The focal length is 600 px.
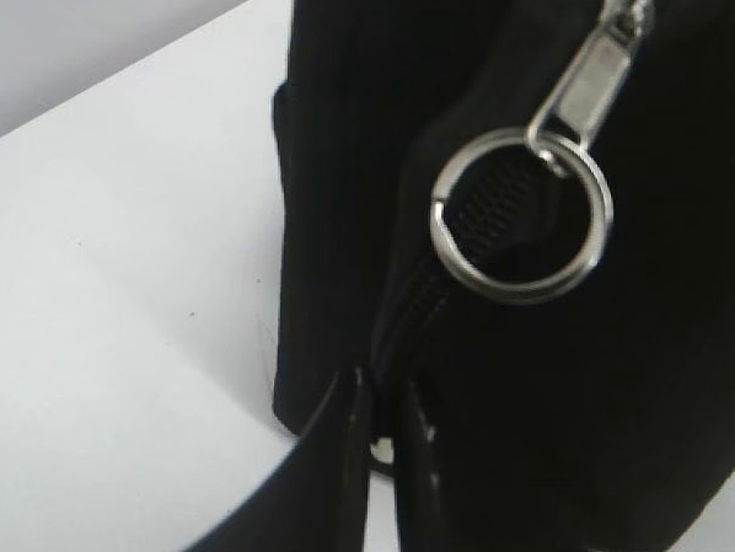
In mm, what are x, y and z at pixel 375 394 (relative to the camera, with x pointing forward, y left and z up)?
(106, -1, -21)

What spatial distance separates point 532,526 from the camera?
0.233ft

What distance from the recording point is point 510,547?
0.214 ft

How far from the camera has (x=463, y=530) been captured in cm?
6.9

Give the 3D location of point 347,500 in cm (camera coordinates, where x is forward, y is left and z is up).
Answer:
(7.6, 0.3, -2.8)

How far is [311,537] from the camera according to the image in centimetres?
6.7

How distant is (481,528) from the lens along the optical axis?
0.07 m

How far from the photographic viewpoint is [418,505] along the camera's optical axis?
0.247ft

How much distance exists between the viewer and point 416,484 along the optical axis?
80 mm

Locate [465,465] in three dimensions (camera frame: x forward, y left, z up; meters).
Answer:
(0.084, -0.013, -0.026)

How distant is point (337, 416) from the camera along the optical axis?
0.317 feet

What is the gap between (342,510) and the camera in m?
0.07
